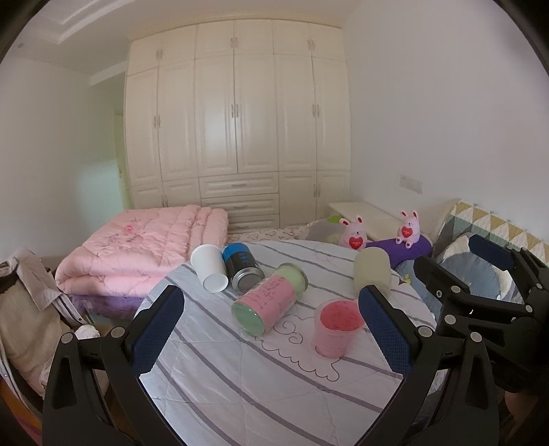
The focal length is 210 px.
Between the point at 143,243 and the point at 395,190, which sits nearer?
the point at 143,243

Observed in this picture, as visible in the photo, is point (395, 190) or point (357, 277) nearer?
point (357, 277)

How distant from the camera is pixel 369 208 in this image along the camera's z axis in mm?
1695

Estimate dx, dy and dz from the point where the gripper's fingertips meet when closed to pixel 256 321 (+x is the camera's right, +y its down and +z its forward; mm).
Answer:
(-18, 100, 145)

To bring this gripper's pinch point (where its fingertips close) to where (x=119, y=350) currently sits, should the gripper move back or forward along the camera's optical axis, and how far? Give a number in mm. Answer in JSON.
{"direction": "back", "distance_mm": 80}

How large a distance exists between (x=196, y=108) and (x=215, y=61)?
0.54 m

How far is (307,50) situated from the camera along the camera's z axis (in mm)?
1621

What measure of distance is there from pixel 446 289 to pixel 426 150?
54.92 inches

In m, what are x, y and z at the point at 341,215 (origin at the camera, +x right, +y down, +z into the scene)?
(0.551, -0.075, 1.558)

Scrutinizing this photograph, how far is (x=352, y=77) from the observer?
167.4 centimetres

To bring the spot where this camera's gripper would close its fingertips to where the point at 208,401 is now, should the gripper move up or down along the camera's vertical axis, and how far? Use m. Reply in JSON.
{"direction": "down", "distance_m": 0.177}

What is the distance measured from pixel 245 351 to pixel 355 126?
2.19 meters

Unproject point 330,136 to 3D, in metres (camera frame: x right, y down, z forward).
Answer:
(0.627, -0.921, 1.981)

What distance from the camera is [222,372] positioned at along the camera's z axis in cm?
22.7

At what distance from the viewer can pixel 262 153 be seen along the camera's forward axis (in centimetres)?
198.0

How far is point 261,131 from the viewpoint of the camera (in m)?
1.91

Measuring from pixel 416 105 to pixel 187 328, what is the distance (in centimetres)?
165.6

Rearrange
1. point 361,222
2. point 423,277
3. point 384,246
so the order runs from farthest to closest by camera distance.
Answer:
point 384,246 → point 361,222 → point 423,277

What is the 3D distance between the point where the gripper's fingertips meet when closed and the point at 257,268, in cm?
26.2

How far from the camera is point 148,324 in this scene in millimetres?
69

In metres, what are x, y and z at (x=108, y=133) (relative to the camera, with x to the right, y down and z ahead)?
(-2.647, -1.507, 2.474)

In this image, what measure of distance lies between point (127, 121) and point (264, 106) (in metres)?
1.46

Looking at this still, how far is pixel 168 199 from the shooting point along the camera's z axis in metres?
2.00

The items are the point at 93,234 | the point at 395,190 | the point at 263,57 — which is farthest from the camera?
the point at 263,57

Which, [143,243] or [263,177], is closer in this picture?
[143,243]

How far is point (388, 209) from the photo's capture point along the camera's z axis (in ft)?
5.03

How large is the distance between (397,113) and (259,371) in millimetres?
1733
